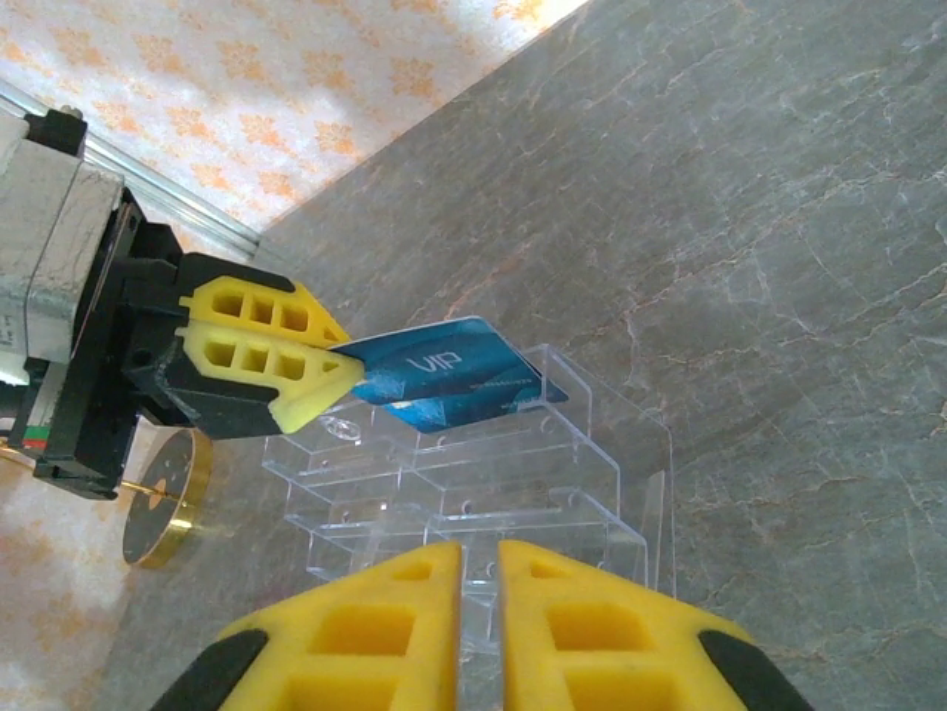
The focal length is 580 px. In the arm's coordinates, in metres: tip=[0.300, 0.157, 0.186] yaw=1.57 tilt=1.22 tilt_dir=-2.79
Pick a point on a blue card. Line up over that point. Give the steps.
Blue card: at (452, 374)
Spot straight below the gripper: (823, 669)
Offset right in the image ≈ -0.074 m
Offset up in the image ≈ 0.101 m
Image right, in the arm's axes = (cos(yaw), sin(yaw)) = (cos(1.57), sin(1.57)) = (0.001, 1.000)
Image up, in the arm's axes = (-sin(yaw), cos(yaw)) = (-1.000, 0.001)
Move = offset right × image right + offset up × image up = -0.074 × (0.001, 1.000) + 0.101 × (-1.000, 0.001) = (-0.101, -0.074) m
Target = tip + move = (0.300, 0.157) + (-0.101, -0.074) = (0.199, 0.083) m
Distance to move = √((-0.101)² + (-0.074)²) = 0.125 m
Lined up before moving (within 0.02 m)? 0.125 ≥ 0.02, so no
